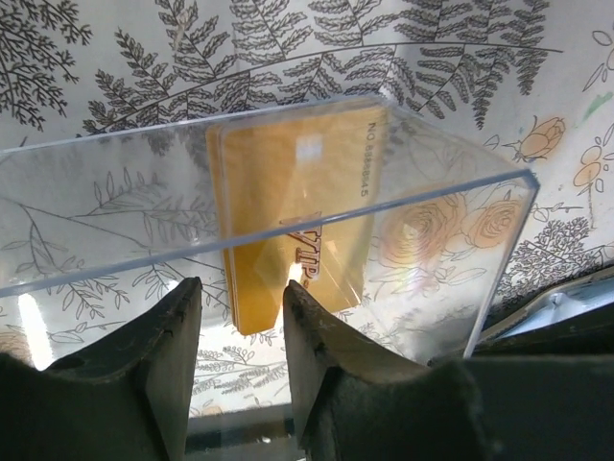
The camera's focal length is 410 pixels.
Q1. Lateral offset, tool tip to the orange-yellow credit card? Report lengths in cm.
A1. 1.8 centimeters to the right.

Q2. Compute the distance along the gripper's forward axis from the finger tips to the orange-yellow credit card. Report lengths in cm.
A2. 2.0 centimeters.

